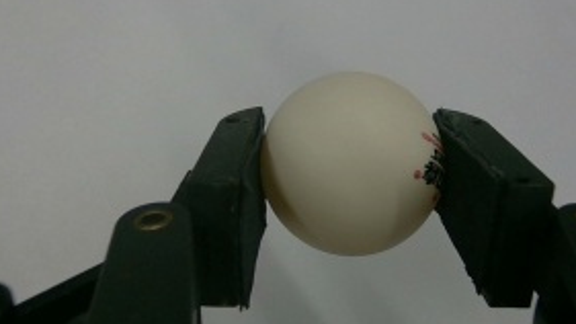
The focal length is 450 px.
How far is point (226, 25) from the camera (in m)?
0.21
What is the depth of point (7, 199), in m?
0.16
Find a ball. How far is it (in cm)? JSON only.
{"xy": [349, 160], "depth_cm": 8.2}
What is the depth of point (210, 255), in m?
0.07
